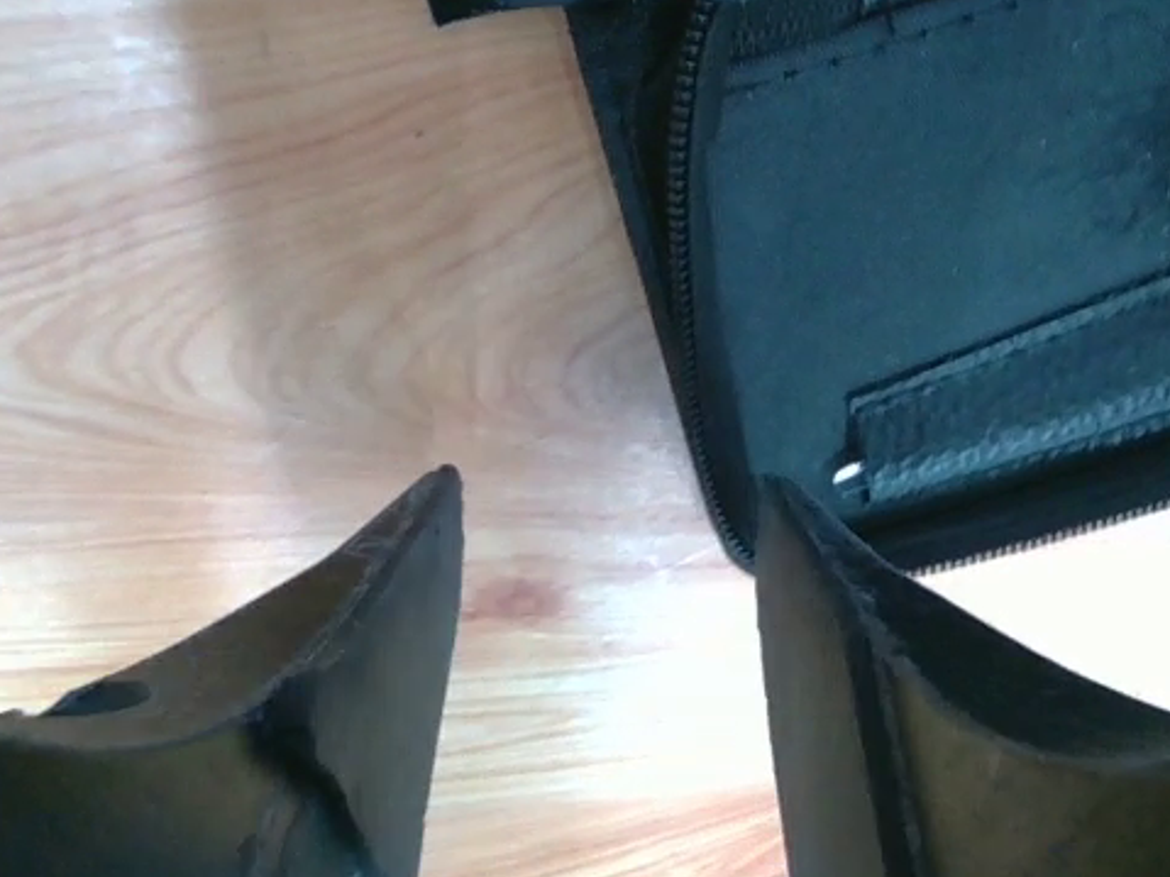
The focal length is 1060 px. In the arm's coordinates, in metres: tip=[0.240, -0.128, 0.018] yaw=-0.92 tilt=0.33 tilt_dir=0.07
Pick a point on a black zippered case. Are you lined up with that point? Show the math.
Black zippered case: at (1112, 72)
Where the gripper would land: (591, 438)
Offset right in the image ≈ 0.063 m
Offset up in the image ≈ 0.058 m
Image right, in the arm's axes = (cos(yaw), sin(yaw)) = (cos(-0.92), sin(-0.92)) = (0.606, -0.796)
Image up, in the arm's axes = (-sin(yaw), cos(yaw)) = (0.796, 0.606)
Move = offset right × image right + offset up × image up = 0.063 × (0.606, -0.796) + 0.058 × (0.796, 0.606) = (0.084, -0.015) m
New position = tip + move = (0.240, -0.128) + (0.084, -0.015) = (0.324, -0.143) m
Length of the move = √(0.084² + (-0.015)²) = 0.085 m
Lined up (within 0.02 m)? 0.085 ≥ 0.02, so no
